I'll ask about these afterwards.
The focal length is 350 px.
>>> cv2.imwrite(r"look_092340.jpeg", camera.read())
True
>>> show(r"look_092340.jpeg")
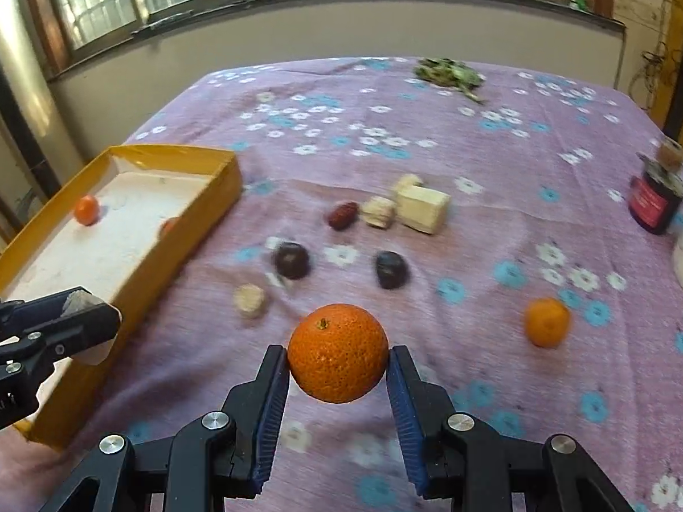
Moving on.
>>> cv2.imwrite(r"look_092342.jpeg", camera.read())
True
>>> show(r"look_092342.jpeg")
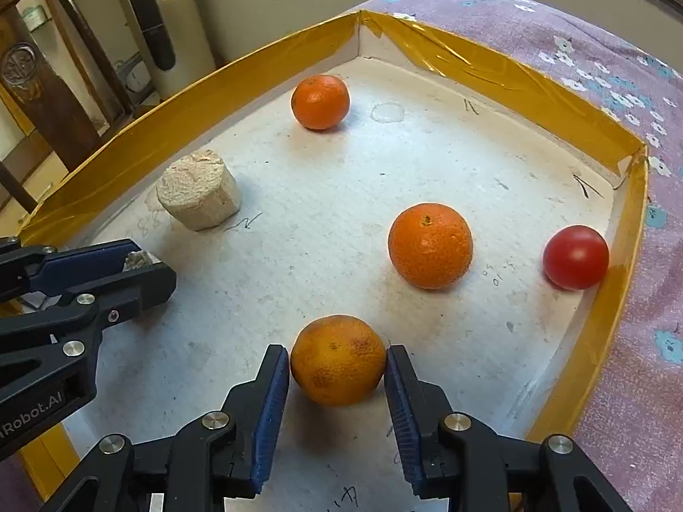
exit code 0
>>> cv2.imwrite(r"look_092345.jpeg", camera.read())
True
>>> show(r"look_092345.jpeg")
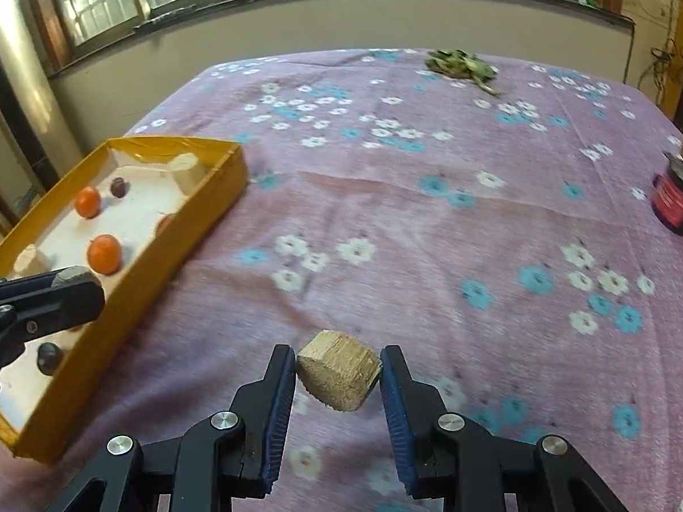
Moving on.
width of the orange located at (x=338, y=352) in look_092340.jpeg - 3.4 cm
